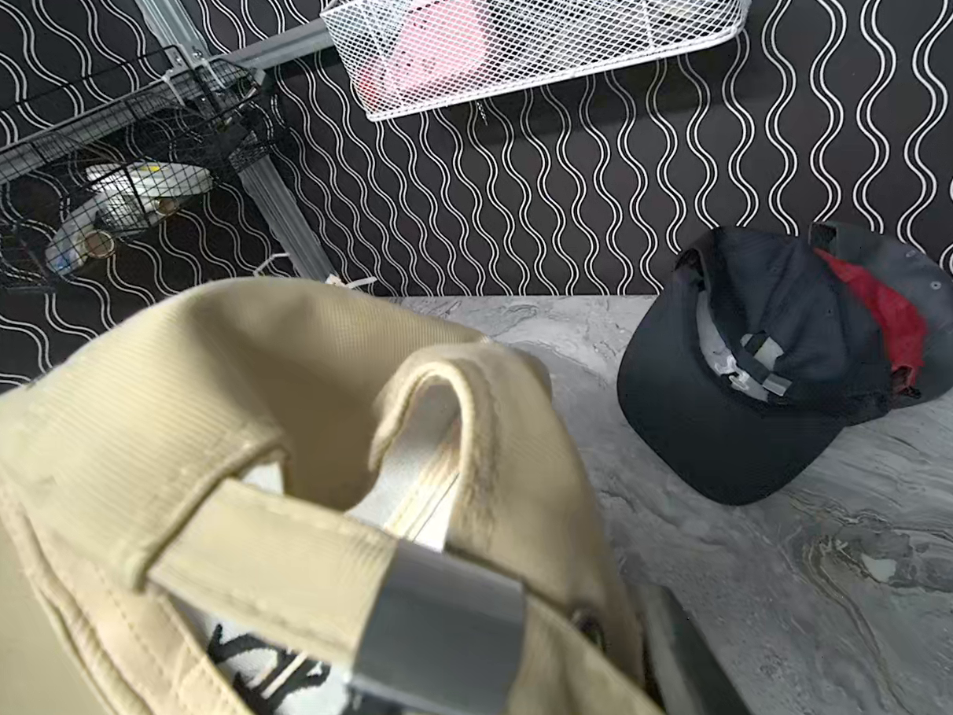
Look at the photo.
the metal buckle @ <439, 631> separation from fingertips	34 mm.
